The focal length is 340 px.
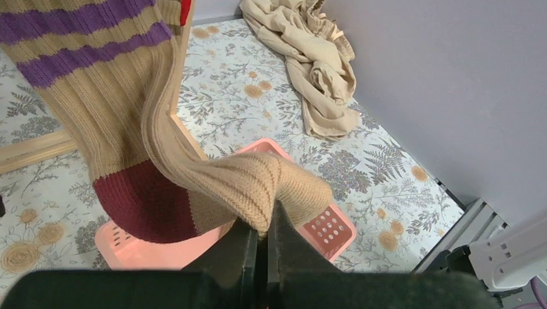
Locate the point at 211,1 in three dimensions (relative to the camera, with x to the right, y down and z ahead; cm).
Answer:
(-15.3, -37.2, 82.8)

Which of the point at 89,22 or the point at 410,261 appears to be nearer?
the point at 89,22

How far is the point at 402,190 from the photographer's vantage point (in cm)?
70.6

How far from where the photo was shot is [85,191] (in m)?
0.480

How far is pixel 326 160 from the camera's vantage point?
0.685 metres

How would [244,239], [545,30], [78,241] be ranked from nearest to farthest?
[244,239] → [78,241] → [545,30]

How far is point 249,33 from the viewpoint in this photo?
859mm

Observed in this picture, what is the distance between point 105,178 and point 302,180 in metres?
0.097

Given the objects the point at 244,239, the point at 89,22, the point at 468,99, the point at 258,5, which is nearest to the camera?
the point at 244,239

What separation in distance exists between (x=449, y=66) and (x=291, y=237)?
0.765 metres

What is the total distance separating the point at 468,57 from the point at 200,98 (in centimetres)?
55.5

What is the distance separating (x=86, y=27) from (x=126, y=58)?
20mm

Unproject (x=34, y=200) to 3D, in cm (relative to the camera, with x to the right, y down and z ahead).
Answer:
(-32.6, 6.3, 45.0)

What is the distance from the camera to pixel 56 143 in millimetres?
504

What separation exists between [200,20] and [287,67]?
0.252 m

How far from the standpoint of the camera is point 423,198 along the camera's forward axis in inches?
28.16

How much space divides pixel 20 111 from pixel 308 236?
0.497m

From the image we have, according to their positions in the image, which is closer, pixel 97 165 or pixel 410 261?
pixel 97 165

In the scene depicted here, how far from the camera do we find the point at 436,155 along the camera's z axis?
81.6 cm

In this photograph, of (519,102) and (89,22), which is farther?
(519,102)

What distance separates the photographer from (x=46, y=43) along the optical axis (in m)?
0.146

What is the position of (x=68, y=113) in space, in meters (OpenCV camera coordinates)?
(-0.099, -0.020, 0.161)

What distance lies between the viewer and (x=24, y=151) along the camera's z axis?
0.482 m
